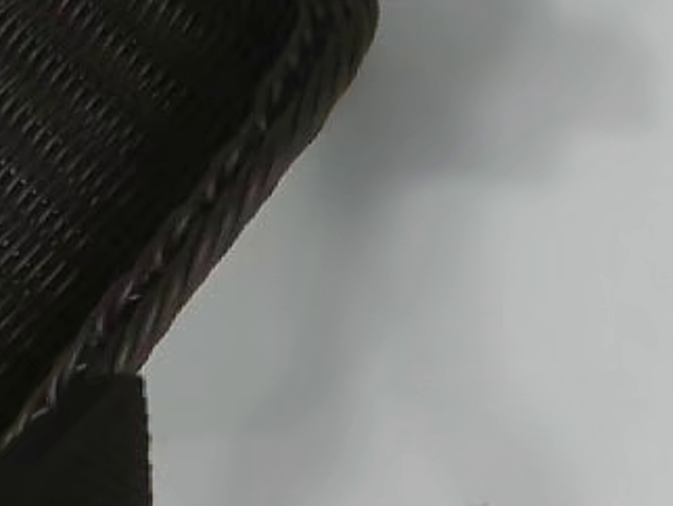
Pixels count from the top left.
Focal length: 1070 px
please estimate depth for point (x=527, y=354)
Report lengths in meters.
0.312 meters.
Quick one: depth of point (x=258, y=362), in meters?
0.340 meters.
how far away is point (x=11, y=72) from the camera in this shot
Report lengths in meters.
0.363 meters.
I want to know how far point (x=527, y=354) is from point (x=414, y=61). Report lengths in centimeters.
9.5 centimeters.
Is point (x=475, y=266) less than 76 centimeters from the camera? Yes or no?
Yes.
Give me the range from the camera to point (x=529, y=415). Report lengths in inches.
12.3 inches.
